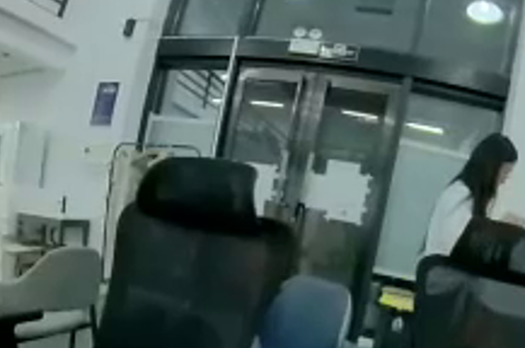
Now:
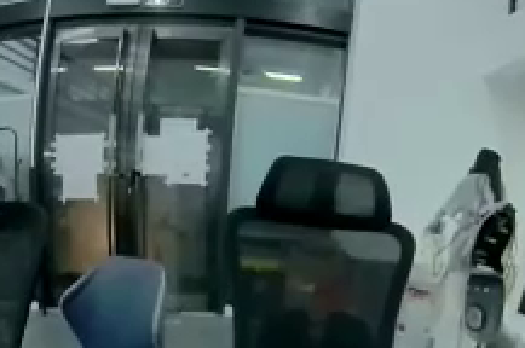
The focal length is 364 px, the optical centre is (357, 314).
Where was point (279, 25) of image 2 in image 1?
[442, 85]
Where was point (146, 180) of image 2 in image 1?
[307, 212]
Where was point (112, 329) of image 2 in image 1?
[292, 337]
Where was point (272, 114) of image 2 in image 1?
[427, 167]
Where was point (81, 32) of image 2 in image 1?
[261, 72]
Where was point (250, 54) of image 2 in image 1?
[412, 109]
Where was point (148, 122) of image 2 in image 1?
[317, 161]
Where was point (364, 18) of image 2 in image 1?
[520, 84]
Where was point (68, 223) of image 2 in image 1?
hidden
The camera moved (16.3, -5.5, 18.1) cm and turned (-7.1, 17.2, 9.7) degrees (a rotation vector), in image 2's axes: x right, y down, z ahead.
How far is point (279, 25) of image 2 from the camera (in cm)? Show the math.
In image 1: (442, 85)
Lens distortion: too large to triangulate
Depth ~ 252.6 cm
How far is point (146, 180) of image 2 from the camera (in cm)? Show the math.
In image 1: (307, 212)
Lens distortion: too large to triangulate
Depth ~ 265.3 cm
